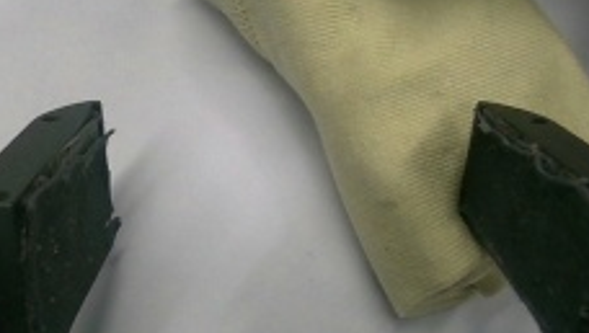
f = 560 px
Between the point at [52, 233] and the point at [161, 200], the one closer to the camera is the point at [52, 233].
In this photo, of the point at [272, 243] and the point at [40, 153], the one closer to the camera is the point at [40, 153].
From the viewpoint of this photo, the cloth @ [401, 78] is 11 cm away.
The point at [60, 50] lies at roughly 12 cm from the camera.
